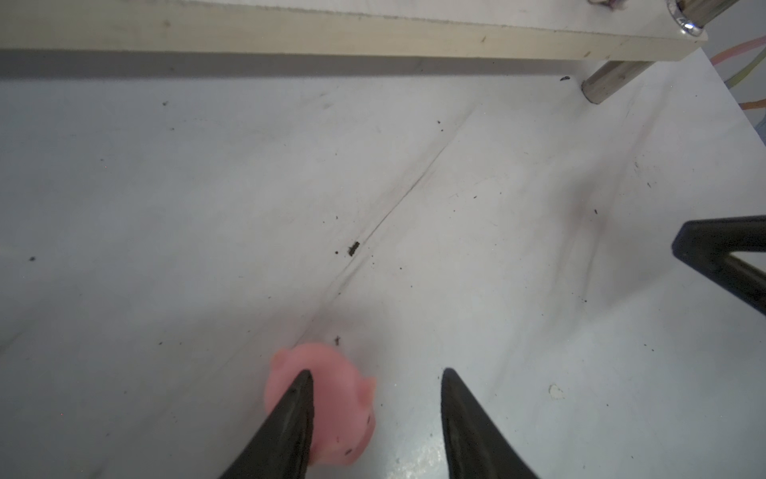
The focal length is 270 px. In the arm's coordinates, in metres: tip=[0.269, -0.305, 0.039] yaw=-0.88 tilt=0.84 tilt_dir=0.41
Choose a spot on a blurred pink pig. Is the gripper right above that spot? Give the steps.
Blurred pink pig: pixel (331, 398)
Where the gripper would land: (356, 375)
Offset right in the picture ≈ -0.013 m
Offset up in the picture ≈ -0.003 m
Picture right, in the arm's axes = (cos(yaw), sin(yaw)) = (cos(-0.88), sin(-0.88)) = (0.637, -0.771)
Picture up, in the arm's axes = (-sin(yaw), cos(yaw)) = (0.771, 0.637)
Move = offset right · picture right + offset up · picture up = -0.013 · (0.637, -0.771) + (-0.003) · (0.771, 0.637) = (-0.011, 0.008) m
Goal = tip + move = (0.269, -0.305) + (-0.011, 0.008) = (0.258, -0.297) m
Length of the move = √((-0.011)² + 0.008²) = 0.014 m
Lined up (within 0.02 m)? 0.014 < 0.02, so yes
